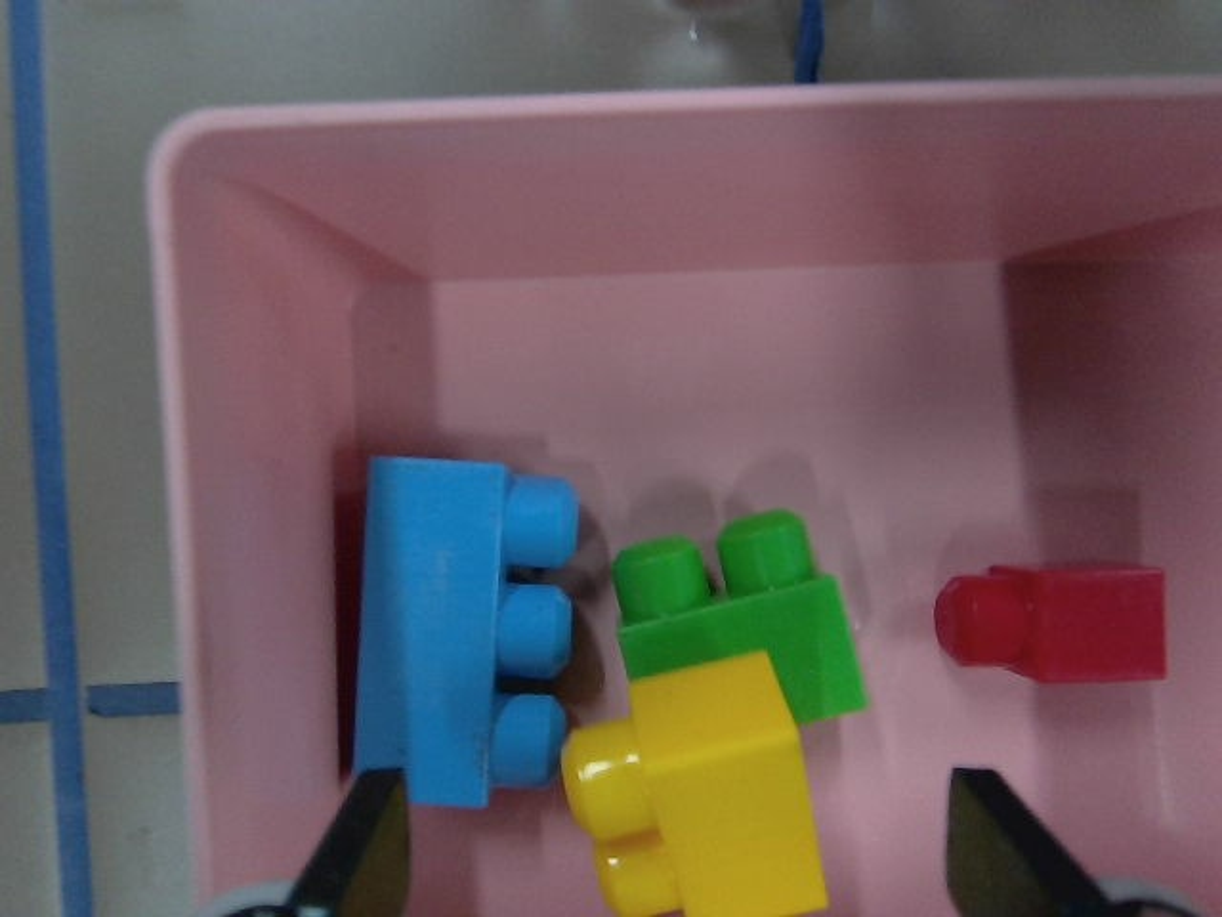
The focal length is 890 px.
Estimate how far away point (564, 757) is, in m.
0.236
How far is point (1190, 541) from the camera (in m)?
0.298
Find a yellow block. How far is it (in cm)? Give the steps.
Location: (690, 797)
Opposite edges: (578, 823), (805, 778)
Size in the image = √((805 - 578)² + (823 - 778)²) = 231 px
Physical size ≈ 6.0 cm
Depth = focal length · physical size / size in the image = 890 · 6.0 / 231 = 23.1 cm
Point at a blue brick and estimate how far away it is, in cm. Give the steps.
Location: (447, 625)
Opposite edges: (456, 804), (474, 463)
Size in the image = √((474 - 456)² + (804 - 463)²) = 341 px
Physical size ≈ 10.0 cm
Depth = focal length · physical size / size in the image = 890 · 10.0 / 341 = 26.1 cm
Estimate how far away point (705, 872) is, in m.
0.224
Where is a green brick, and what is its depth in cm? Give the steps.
Location: (783, 610)
Opposite edges: (625, 658), (842, 604)
Size in the image = √((842 - 625)² + (658 - 604)²) = 224 px
Physical size ≈ 6.5 cm
Depth = focal length · physical size / size in the image = 890 · 6.5 / 224 = 25.8 cm
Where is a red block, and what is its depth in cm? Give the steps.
Location: (1045, 621)
Opposite edges: (1051, 568), (1051, 681)
Size in the image = 681 - 568 = 113 px
Physical size ≈ 3.3 cm
Depth = focal length · physical size / size in the image = 890 · 3.3 / 113 = 26.0 cm
